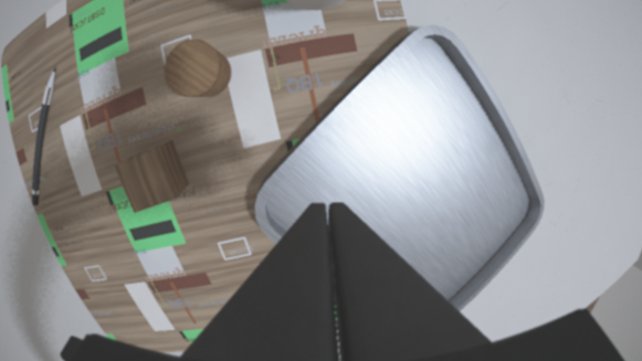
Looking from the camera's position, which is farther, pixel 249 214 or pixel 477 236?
pixel 477 236

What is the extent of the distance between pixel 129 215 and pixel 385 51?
0.770 ft

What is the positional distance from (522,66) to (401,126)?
0.496ft

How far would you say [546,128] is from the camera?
0.224 metres

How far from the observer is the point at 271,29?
164 millimetres

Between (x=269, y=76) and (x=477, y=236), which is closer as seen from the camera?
(x=269, y=76)

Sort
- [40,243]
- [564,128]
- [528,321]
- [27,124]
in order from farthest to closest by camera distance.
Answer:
[528,321]
[564,128]
[40,243]
[27,124]

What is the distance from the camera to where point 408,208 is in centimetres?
21.6

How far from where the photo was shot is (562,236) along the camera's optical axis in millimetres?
283

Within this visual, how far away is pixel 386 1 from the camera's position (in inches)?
6.64

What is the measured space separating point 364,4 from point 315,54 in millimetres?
53

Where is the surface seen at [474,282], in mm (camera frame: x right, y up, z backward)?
(167, -110, -253)

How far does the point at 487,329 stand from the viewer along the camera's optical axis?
30.7 cm

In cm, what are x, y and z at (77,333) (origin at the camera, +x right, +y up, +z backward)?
(-30.7, -19.5, -21.2)

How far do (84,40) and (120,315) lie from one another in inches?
10.30

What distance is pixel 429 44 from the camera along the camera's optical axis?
0.180 metres

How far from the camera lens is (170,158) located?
0.535ft
